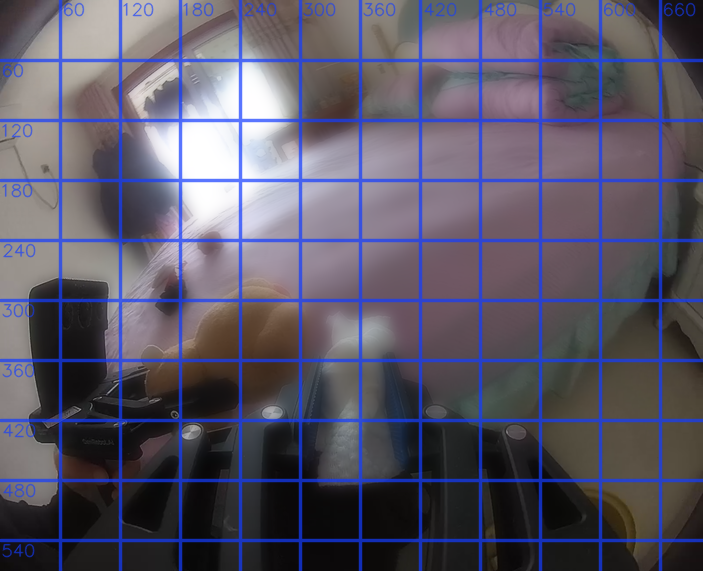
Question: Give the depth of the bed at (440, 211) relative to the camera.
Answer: 12 inches.

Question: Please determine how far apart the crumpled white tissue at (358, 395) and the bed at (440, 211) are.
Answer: 11 inches.

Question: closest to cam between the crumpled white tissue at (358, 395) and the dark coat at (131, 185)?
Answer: The crumpled white tissue.

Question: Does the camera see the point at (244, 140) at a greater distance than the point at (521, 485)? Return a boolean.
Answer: True

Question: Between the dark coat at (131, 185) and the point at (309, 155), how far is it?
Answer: 69 inches.

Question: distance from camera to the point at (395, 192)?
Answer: 16 inches.

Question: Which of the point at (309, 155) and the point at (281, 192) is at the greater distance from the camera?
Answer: The point at (309, 155).

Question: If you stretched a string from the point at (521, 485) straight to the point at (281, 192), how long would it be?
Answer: 32 inches.

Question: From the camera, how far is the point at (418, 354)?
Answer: 8 inches.

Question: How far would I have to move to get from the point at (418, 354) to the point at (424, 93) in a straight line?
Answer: 43 inches.

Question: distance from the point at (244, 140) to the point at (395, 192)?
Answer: 102 inches.

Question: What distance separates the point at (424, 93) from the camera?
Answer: 33 inches.

